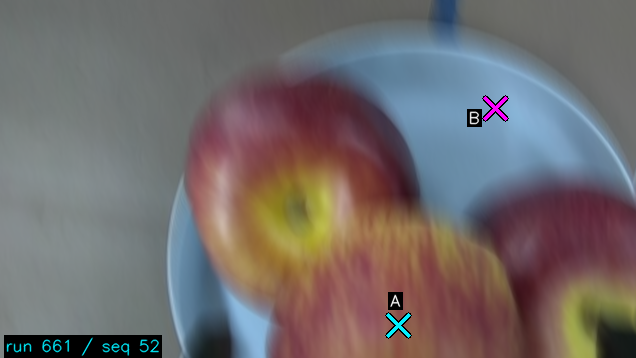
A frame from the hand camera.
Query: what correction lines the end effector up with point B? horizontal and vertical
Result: Jog 0.036 m right and 0.055 m up.
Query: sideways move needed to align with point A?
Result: 0.006 m left to line up with point A.
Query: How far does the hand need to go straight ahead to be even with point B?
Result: Looks like 0.077 m.
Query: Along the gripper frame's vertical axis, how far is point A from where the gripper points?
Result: Shift 0.021 m up to line up.
